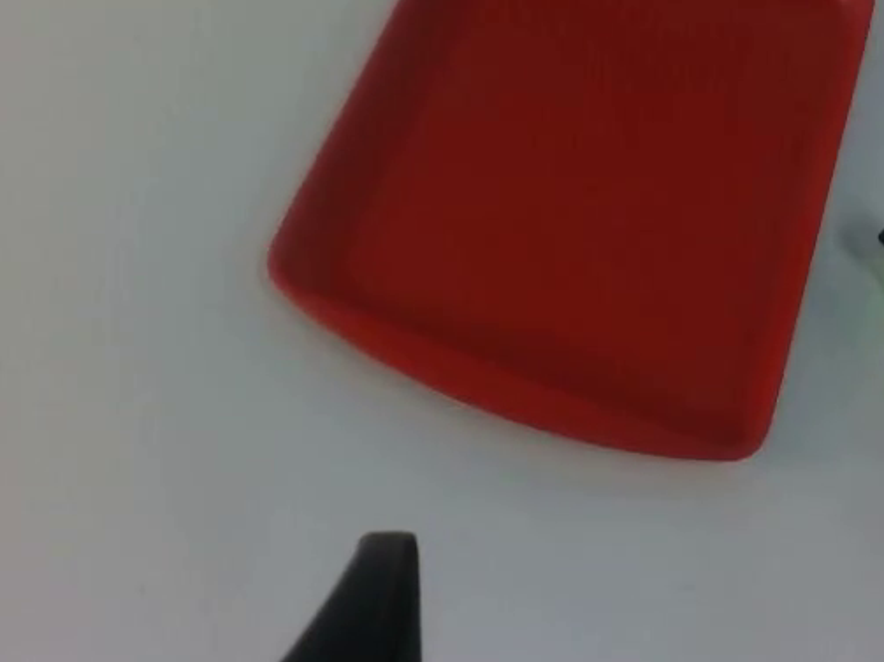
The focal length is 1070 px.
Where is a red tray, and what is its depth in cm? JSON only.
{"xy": [554, 215], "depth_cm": 56.0}
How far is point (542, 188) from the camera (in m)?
0.566
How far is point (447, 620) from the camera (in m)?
0.465
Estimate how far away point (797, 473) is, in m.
0.517
